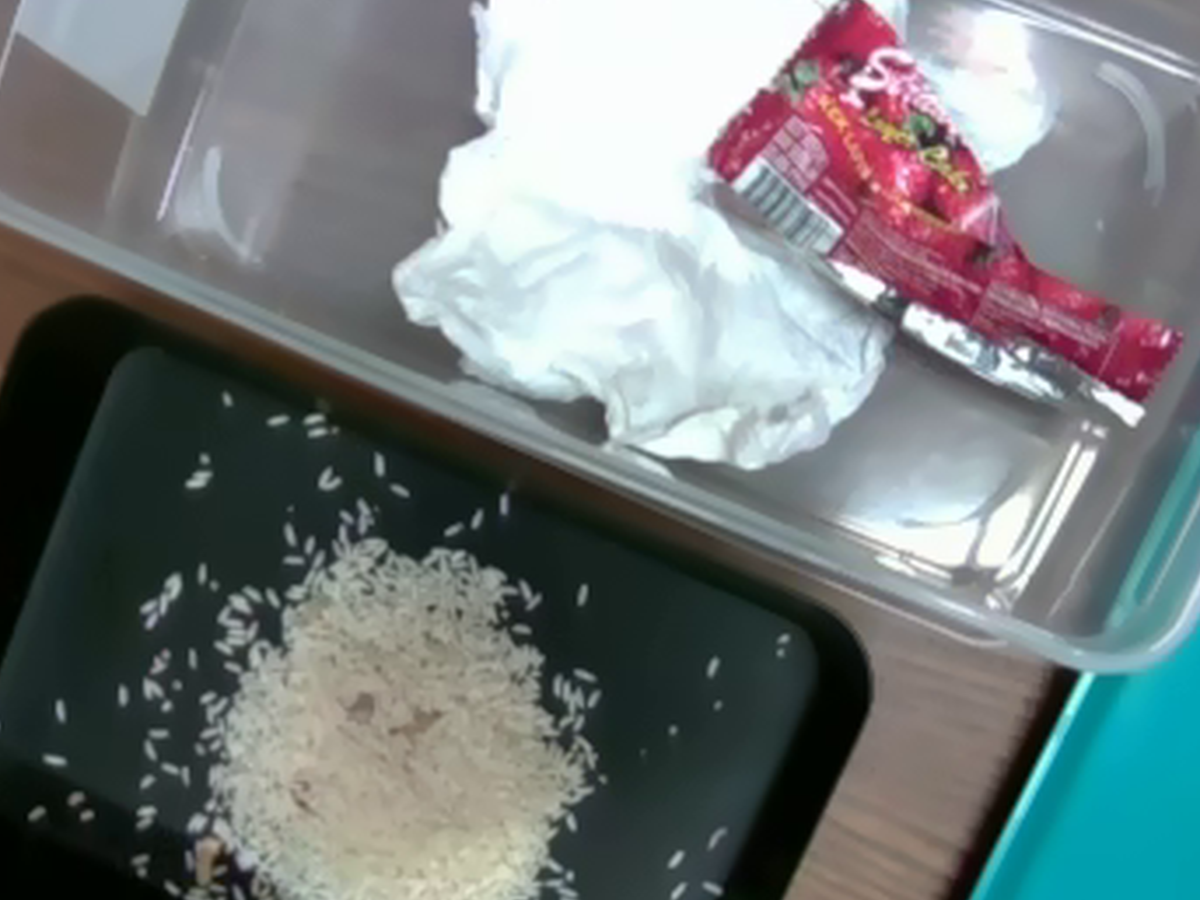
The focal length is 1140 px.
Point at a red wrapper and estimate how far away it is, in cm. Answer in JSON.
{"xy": [844, 155], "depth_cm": 31.3}
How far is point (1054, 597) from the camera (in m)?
0.34
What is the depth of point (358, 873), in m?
0.37
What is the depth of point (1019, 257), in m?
0.31
